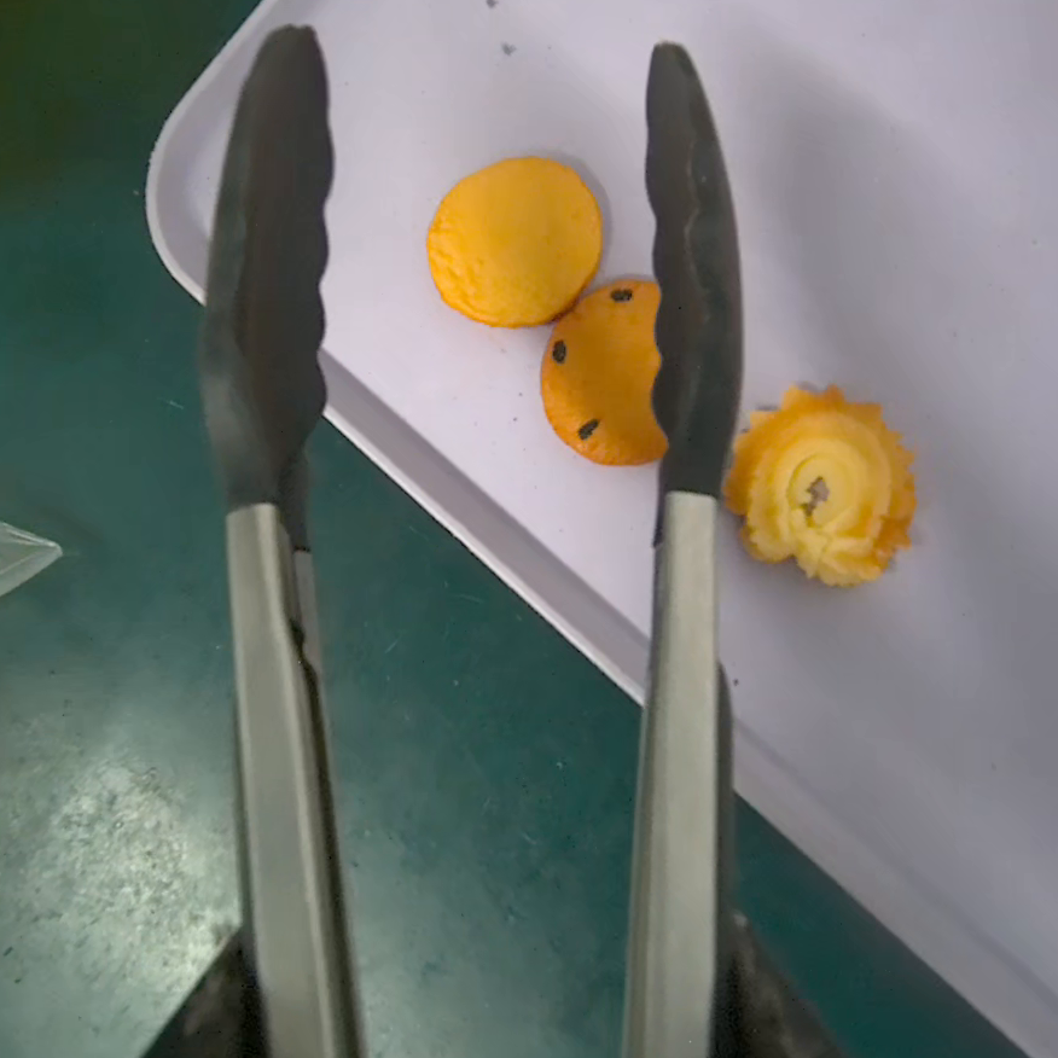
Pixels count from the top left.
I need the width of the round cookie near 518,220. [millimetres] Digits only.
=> 43
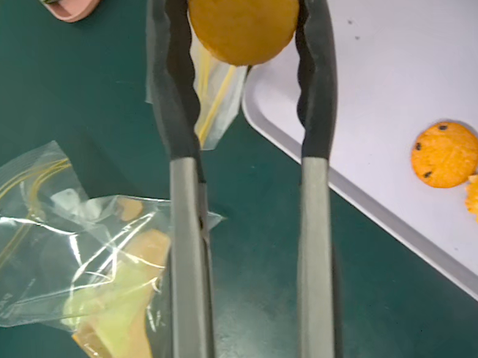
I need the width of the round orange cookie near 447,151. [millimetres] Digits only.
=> 44
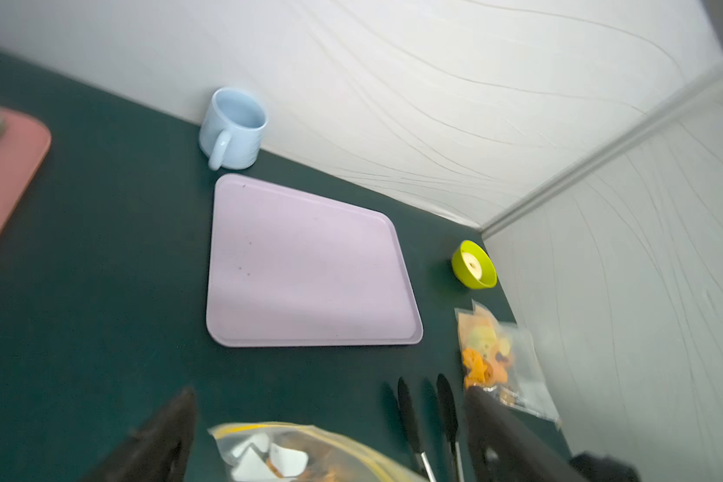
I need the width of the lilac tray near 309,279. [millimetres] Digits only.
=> 270
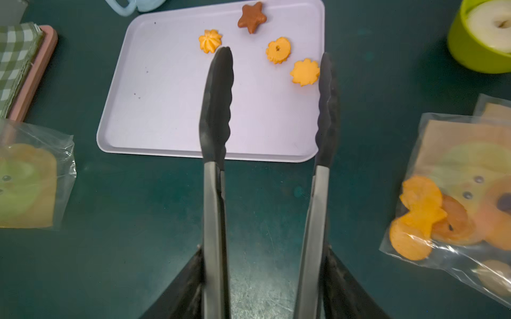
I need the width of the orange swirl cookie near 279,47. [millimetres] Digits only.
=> 41
